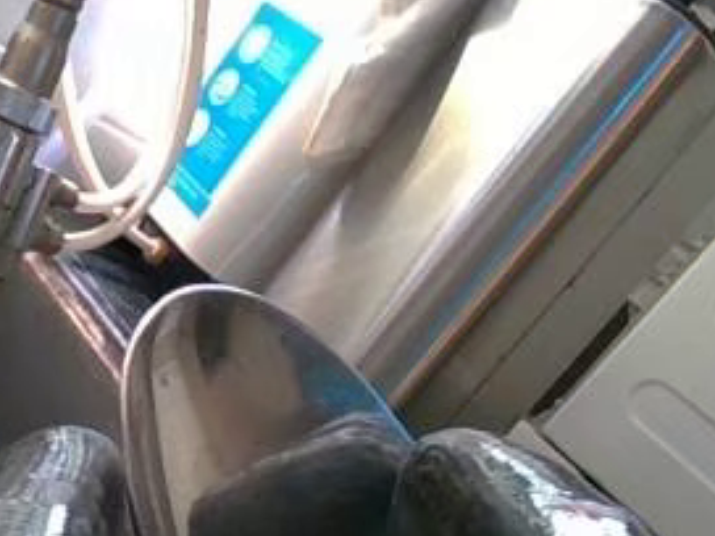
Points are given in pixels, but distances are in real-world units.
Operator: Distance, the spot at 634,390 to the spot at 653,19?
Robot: 0.358m
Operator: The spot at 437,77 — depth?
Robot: 0.489m
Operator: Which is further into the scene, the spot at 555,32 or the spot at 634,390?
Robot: the spot at 634,390
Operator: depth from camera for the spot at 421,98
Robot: 0.489m
